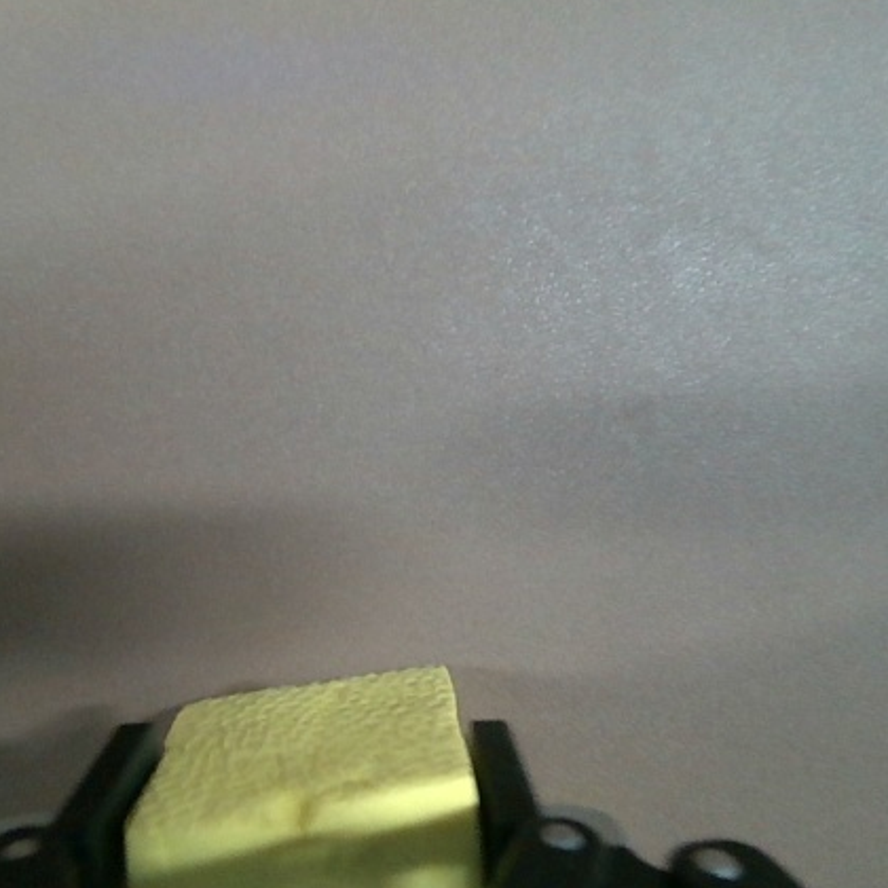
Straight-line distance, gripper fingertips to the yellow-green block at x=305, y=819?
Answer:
Approx. 39 millimeters.
